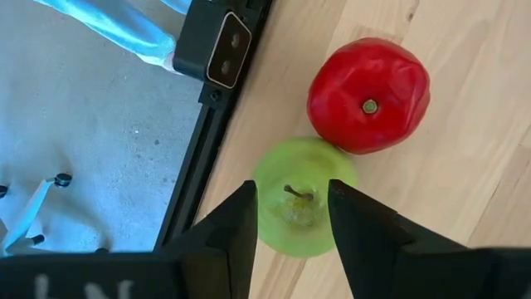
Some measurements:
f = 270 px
> Is it true that the red apple at pixel x=370, y=95 is anywhere but the right half of the image?
(A) yes
(B) no
B
> To tap the red apple at pixel x=370, y=95 on the edge nearest to the gripper, which edge should the gripper aim for, right or left as seen by the camera?
(A) left
(B) right
A
> Sweeping your gaze down the frame from its upper edge, which would you notice first, the red apple at pixel x=370, y=95 or the green apple at pixel x=303, y=237?
(A) the green apple
(B) the red apple
B
